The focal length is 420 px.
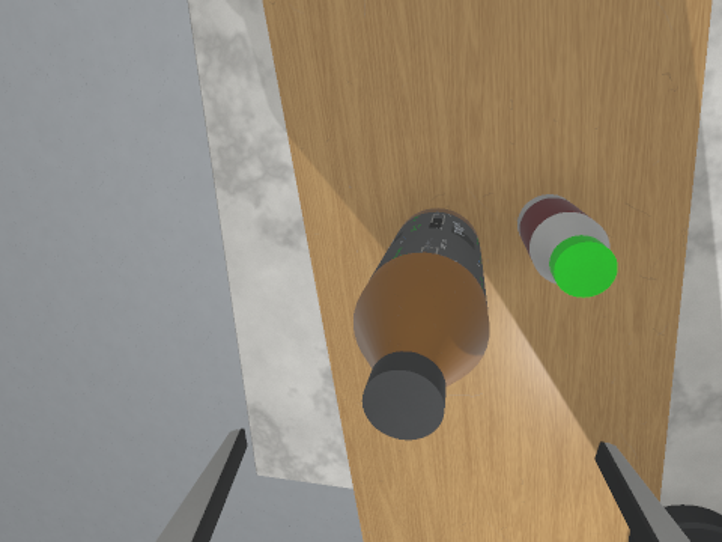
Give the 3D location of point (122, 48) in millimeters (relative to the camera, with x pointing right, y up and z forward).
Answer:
(-718, 673, 1312)

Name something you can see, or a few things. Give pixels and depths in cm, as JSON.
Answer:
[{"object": "bottle", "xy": [421, 322], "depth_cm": 17.2}]

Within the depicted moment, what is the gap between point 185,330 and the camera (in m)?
1.619

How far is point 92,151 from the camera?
145.5 cm

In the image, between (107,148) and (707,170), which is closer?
(707,170)

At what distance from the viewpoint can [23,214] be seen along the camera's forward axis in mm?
1611

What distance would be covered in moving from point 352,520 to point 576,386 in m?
1.709

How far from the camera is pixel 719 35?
247 mm

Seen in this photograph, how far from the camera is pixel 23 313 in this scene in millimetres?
1782

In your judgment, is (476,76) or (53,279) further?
(53,279)

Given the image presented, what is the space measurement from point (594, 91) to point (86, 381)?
83.36 inches

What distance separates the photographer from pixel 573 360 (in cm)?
33.6

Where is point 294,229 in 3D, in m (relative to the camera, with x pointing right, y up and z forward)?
(-0.055, 0.035, 0.356)

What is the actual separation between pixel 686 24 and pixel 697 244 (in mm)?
144

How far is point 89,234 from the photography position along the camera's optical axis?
5.158 feet

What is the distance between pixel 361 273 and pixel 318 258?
0.039m

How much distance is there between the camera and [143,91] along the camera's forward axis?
52.81 inches
